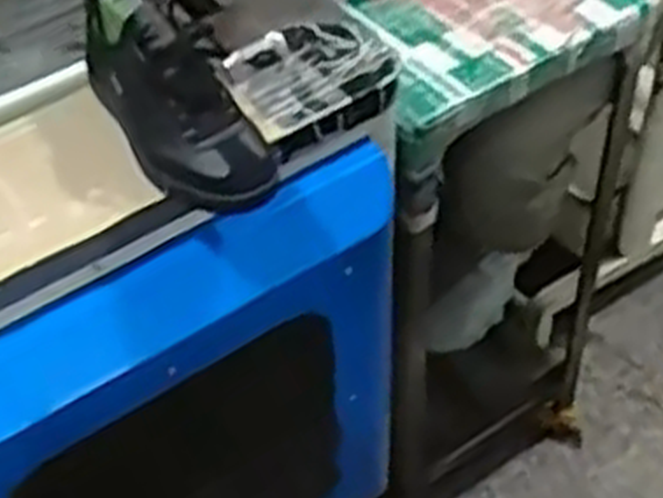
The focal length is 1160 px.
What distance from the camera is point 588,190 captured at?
1.321 metres

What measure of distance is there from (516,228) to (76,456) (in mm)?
614

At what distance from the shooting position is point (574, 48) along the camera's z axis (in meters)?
1.109

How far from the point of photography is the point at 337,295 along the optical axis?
0.991 meters

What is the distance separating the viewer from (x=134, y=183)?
871 mm

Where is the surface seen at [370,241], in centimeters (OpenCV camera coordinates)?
(3.2, -0.7, 97.3)

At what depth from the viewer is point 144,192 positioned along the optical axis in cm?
87.0

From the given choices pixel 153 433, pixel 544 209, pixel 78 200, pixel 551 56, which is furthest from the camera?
pixel 544 209

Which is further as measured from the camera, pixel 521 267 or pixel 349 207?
pixel 521 267

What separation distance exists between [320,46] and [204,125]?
0.174 metres

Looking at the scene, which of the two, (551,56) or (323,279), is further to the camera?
(551,56)

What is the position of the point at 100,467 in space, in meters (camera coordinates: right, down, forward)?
(-0.185, 0.175, 0.923)

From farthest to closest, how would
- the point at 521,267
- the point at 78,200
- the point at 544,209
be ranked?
1. the point at 521,267
2. the point at 544,209
3. the point at 78,200

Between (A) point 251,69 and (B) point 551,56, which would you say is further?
(B) point 551,56

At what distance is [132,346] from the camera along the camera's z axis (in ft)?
2.884

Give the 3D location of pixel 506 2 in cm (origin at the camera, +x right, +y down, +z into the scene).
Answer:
(16.7, -23.8, 114.0)

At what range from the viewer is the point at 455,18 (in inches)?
44.83

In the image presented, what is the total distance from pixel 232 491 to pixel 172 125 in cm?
35.9

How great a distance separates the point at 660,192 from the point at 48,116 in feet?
3.531

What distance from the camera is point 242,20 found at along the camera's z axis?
1.001m

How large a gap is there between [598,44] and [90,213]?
53.9cm

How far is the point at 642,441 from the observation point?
5.243ft

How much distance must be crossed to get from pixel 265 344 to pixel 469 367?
0.736 metres
